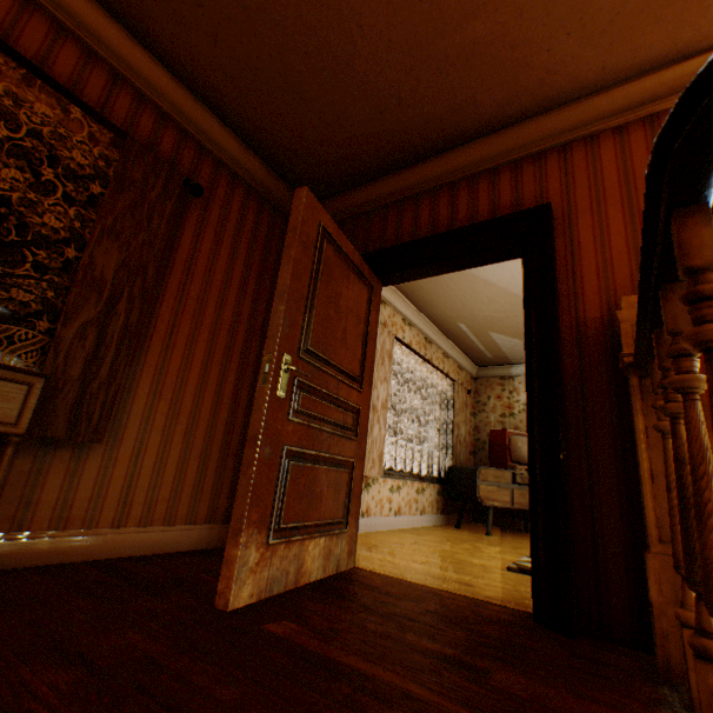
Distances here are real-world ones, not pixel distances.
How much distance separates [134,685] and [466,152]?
350 centimetres

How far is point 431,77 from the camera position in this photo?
2.53m

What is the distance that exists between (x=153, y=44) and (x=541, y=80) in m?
2.60

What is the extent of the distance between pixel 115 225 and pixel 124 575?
6.46ft

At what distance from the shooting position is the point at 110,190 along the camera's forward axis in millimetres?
2306

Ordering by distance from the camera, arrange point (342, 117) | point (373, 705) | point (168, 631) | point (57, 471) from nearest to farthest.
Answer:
point (373, 705) → point (168, 631) → point (57, 471) → point (342, 117)

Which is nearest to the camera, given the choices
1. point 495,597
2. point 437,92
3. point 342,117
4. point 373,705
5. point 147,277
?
point 373,705

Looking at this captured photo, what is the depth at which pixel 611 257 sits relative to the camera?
2229mm

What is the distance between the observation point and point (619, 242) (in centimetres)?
223

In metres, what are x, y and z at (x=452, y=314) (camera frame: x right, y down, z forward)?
(1.53, -0.67, 5.96)

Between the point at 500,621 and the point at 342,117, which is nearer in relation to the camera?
the point at 500,621

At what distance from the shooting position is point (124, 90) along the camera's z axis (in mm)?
2545

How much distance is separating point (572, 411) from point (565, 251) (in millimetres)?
1036

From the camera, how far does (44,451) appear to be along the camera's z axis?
2.04m

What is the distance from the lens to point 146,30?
97.0 inches

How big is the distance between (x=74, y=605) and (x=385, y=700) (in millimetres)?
1283

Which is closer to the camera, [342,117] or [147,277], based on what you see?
[147,277]

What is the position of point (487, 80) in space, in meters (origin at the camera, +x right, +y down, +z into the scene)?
(0.88, -1.85, 2.51)

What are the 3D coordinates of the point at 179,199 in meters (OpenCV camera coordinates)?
(-1.31, -1.16, 2.81)

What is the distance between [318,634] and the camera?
148cm

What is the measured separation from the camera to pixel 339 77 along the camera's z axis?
260 cm

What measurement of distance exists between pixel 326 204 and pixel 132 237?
192 cm
